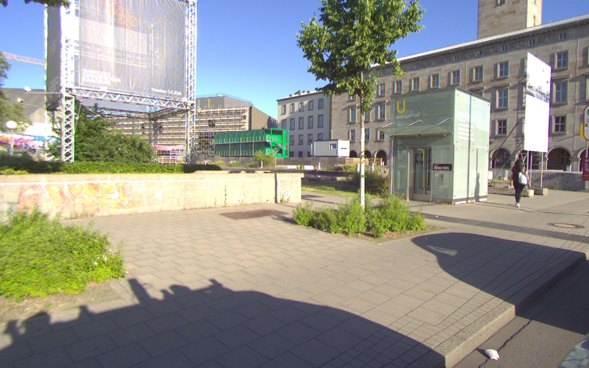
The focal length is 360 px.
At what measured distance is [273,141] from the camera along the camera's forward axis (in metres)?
74.7

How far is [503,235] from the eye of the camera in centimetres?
742

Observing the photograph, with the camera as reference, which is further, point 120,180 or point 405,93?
point 405,93

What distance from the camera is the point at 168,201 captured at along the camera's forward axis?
922cm

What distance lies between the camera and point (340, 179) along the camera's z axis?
22.5 m

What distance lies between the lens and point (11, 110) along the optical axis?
64.3 m

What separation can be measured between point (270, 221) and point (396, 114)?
912cm

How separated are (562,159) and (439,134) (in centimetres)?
4858

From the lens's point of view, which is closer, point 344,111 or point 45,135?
point 45,135

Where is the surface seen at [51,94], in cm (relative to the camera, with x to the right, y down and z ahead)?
(-1049, -373, 1544)

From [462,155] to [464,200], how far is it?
1677 millimetres

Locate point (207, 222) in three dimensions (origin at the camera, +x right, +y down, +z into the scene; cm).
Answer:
(-187, 79, 776)

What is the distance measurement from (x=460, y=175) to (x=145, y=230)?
11.3 meters

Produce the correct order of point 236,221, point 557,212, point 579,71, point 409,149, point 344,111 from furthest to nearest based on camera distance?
point 344,111, point 579,71, point 409,149, point 557,212, point 236,221

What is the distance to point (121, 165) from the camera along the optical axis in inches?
536

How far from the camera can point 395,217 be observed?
7646 mm

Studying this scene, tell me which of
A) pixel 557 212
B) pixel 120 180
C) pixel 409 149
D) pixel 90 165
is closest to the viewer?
pixel 120 180

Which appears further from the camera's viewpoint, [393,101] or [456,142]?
[393,101]

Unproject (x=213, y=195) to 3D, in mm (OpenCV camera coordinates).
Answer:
(-2241, 313, 10077)

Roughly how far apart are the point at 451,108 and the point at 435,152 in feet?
5.46

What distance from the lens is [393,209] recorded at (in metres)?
7.62

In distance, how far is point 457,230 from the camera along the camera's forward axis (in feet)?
25.8

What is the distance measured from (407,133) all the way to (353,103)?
199 ft
